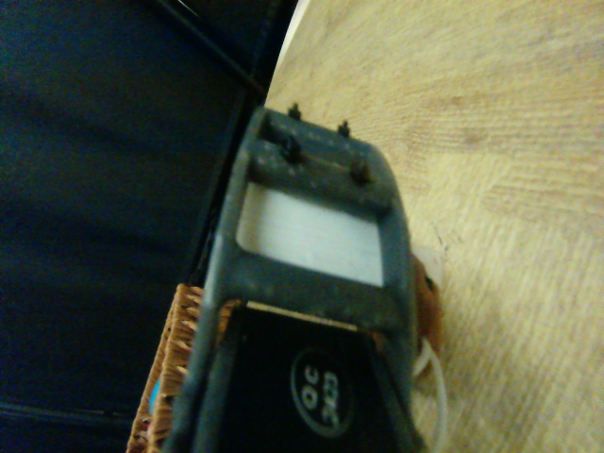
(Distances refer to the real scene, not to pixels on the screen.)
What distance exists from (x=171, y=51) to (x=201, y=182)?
290 mm

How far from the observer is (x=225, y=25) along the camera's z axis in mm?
574

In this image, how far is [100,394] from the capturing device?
20.47 inches

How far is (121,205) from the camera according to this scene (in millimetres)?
535

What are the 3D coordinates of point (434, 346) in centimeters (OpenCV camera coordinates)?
(5.6, 5.1, 9.3)

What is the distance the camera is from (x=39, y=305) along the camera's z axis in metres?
0.484

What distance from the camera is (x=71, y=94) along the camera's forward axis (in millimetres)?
498

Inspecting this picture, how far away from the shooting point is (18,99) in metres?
0.466

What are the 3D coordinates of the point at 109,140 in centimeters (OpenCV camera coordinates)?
(-34.4, -13.2, 52.5)

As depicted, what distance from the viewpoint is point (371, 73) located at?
0.674 ft

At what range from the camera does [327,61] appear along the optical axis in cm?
30.9

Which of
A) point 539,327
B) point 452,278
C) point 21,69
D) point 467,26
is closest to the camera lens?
point 539,327

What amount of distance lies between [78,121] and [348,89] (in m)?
0.531

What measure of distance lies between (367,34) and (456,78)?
14.1 cm

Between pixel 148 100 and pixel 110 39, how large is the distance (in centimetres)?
13.4

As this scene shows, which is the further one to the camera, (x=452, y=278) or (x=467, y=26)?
(x=467, y=26)

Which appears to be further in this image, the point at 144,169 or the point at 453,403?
the point at 144,169

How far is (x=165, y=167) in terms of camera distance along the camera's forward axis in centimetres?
56.6

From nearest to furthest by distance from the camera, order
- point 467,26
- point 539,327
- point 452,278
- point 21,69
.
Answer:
1. point 539,327
2. point 452,278
3. point 467,26
4. point 21,69

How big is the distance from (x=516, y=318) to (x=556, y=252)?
2.2 cm

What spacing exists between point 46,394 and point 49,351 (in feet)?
0.284

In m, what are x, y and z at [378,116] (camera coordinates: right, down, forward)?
(0.067, -0.061, 0.176)

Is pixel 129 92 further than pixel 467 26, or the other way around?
pixel 129 92
